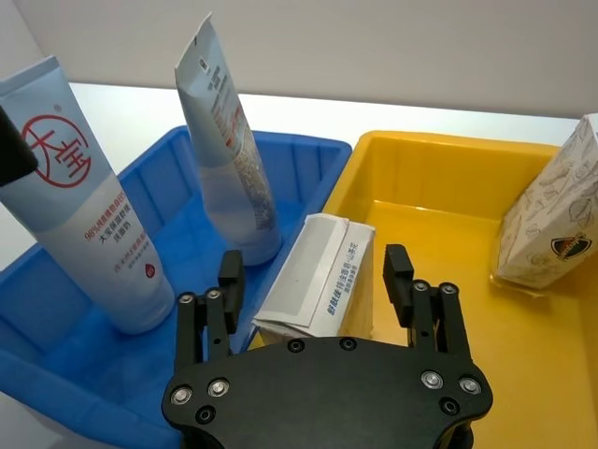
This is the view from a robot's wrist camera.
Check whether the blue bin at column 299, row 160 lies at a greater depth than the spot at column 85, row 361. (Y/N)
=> Y
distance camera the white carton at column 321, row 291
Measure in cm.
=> 14.3 centimeters
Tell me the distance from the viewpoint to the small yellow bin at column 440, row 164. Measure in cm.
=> 29.2 centimeters
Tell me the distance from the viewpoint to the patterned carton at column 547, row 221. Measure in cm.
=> 22.0 centimeters
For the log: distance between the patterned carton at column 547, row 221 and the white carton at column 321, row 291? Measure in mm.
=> 163 millimeters
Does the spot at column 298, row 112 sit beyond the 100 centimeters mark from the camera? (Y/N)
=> N
